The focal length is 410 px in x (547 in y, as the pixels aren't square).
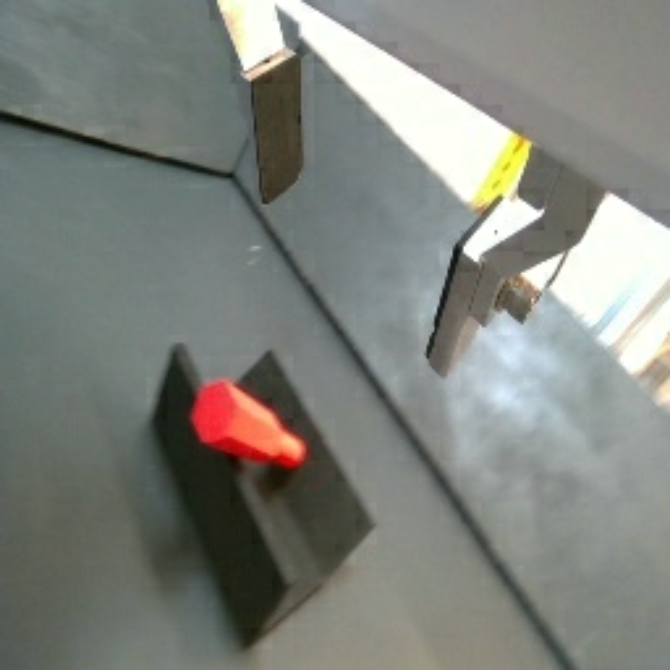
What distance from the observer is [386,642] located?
252 mm

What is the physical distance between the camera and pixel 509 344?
1.380 ft

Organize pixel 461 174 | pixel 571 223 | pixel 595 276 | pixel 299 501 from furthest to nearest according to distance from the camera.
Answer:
1. pixel 461 174
2. pixel 595 276
3. pixel 299 501
4. pixel 571 223

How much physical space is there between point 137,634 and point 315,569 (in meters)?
0.101

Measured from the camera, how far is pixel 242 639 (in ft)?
0.681

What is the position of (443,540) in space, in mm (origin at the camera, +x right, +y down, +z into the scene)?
(97, 127, 340)

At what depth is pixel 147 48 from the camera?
448 mm

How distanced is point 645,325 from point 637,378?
66mm

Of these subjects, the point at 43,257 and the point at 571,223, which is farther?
the point at 43,257

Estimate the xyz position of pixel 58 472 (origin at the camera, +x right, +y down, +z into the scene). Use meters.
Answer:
(-0.138, 0.052, 0.209)

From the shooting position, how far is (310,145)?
1.807ft

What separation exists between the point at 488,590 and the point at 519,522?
5.9cm

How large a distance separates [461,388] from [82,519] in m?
0.333

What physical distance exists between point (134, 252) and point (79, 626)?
23.7 centimetres

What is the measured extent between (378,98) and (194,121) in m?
0.368

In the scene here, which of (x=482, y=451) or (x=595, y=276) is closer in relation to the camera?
(x=482, y=451)

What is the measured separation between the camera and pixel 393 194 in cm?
50.5

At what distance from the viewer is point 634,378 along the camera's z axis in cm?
39.2

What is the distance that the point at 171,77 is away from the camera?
0.472 metres

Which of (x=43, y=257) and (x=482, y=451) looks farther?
(x=482, y=451)

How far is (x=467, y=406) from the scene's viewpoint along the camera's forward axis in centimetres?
40.4

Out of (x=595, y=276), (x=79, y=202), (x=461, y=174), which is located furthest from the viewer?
(x=461, y=174)

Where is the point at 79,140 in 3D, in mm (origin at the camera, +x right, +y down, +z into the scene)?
(-251, -151, 411)
